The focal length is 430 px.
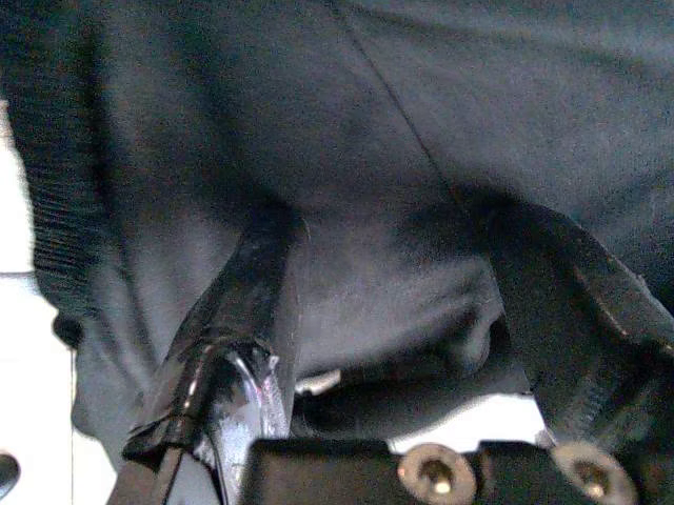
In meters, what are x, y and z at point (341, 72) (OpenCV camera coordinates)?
(0.002, -0.032, 0.077)

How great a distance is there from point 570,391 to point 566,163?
50 mm

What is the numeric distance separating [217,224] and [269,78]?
0.120 ft

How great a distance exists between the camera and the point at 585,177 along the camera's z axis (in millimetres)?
92

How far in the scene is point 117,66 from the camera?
78 mm

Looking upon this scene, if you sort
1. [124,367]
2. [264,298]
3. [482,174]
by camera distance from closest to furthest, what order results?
[264,298]
[482,174]
[124,367]

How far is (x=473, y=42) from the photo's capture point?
0.075 meters

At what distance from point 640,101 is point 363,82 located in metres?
0.059

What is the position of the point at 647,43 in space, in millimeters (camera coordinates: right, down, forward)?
(60, -38, 78)

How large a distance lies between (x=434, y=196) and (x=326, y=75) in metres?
0.036

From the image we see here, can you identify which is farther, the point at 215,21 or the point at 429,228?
the point at 429,228

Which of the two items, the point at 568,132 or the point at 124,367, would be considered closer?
the point at 568,132

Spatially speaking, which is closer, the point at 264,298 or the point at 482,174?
the point at 264,298

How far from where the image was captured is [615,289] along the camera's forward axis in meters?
0.062

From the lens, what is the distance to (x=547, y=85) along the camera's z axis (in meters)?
0.081

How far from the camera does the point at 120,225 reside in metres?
0.095

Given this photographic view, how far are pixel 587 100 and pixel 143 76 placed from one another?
8.8 centimetres

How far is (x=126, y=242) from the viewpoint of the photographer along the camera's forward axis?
9.7 centimetres

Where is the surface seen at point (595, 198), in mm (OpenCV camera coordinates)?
(61, -11, 96)

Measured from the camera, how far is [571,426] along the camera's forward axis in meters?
0.065

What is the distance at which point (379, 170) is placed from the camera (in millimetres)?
90

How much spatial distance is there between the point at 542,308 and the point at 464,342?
64 mm

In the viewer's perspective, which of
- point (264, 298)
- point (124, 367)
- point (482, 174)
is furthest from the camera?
point (124, 367)
